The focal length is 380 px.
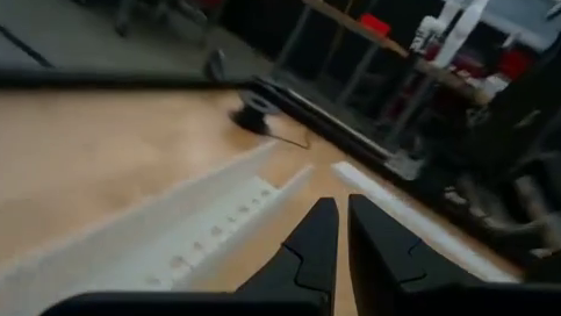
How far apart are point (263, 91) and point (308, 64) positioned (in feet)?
9.995

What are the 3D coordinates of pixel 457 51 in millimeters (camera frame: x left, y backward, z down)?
(-1106, -2272, -666)

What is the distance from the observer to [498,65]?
3165 millimetres

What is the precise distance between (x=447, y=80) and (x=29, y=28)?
101.71 inches

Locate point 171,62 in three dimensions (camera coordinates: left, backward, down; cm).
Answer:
(85.7, -300.5, -75.7)

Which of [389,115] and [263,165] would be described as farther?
[389,115]

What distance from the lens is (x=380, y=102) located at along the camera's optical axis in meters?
3.280

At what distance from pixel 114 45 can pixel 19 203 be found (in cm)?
283.6

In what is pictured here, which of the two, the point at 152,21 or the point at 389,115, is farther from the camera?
the point at 152,21

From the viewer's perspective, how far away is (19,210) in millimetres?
237

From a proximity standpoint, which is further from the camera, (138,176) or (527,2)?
(527,2)

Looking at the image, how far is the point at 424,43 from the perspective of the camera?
2337 mm

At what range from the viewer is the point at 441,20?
2232mm

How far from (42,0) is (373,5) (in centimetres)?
303.2

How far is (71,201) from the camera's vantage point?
0.861 ft

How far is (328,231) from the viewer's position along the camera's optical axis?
0.081m

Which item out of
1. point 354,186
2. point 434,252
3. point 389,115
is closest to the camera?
point 434,252

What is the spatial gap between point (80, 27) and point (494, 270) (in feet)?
9.968

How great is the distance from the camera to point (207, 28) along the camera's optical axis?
3945 mm

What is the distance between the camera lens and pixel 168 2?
12.679 ft

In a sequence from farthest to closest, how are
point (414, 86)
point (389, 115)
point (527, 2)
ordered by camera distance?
point (527, 2), point (389, 115), point (414, 86)

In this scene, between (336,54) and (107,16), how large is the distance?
2028mm

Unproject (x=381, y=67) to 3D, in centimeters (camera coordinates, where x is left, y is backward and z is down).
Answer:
(-85.7, -312.4, -76.2)
